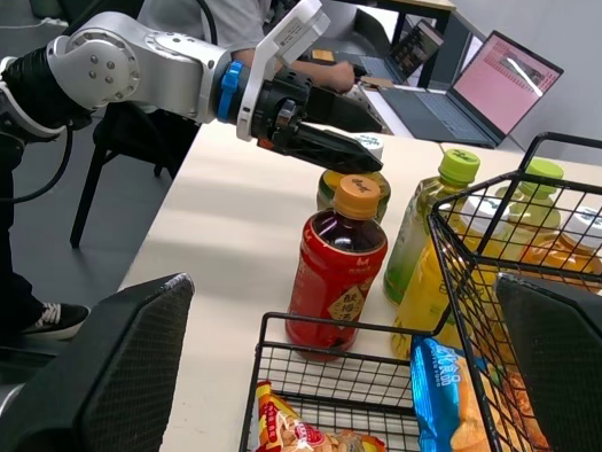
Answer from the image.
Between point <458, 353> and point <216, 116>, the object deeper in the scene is point <216, 116>.
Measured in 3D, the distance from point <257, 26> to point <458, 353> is 88 centimetres.
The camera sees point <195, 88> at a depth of 36 centimetres.
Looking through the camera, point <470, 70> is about 122 centimetres away.
